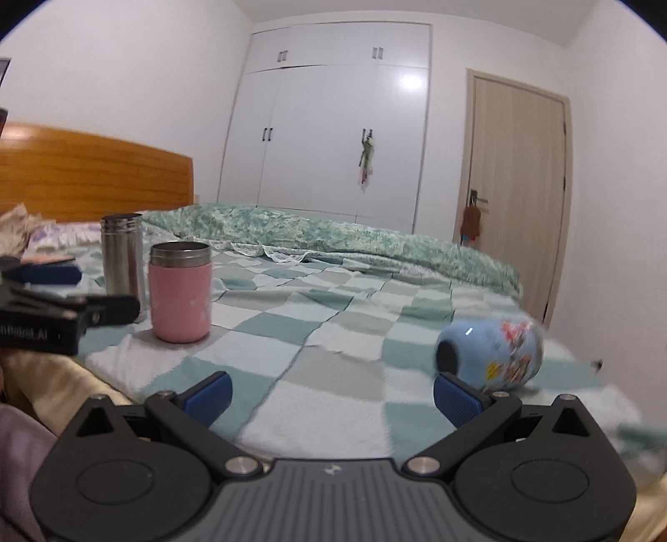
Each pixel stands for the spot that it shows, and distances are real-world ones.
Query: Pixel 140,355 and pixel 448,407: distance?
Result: 0.30m.
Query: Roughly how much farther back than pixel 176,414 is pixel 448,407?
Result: 0.04m.
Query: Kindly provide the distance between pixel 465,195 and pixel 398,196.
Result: 0.51m.
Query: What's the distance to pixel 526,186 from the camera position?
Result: 1.96m.
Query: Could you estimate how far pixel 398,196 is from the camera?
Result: 2.24m.
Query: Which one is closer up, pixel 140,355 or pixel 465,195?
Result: Pixel 140,355.
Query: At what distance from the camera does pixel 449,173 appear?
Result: 2.10m.
